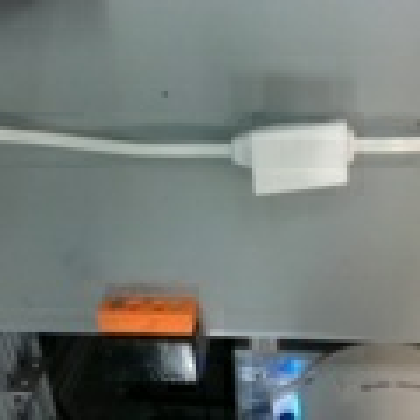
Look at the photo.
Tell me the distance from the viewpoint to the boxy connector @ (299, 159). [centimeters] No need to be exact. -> 24
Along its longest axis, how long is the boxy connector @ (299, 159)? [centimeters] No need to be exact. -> 5
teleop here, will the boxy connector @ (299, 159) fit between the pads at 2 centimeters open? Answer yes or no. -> no
